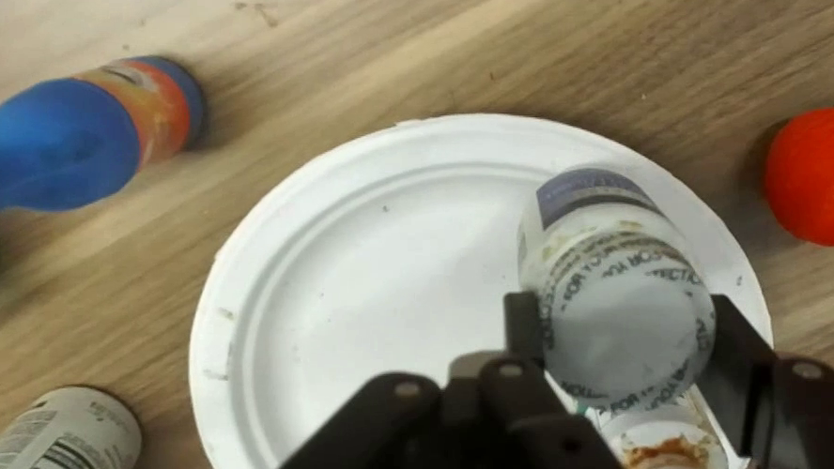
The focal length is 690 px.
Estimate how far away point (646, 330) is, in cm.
15.4
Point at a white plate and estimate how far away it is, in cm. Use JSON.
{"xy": [362, 279], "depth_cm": 26.2}
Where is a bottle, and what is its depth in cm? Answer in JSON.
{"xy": [87, 126], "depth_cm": 17.2}
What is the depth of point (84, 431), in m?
0.259
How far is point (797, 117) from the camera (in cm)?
22.7
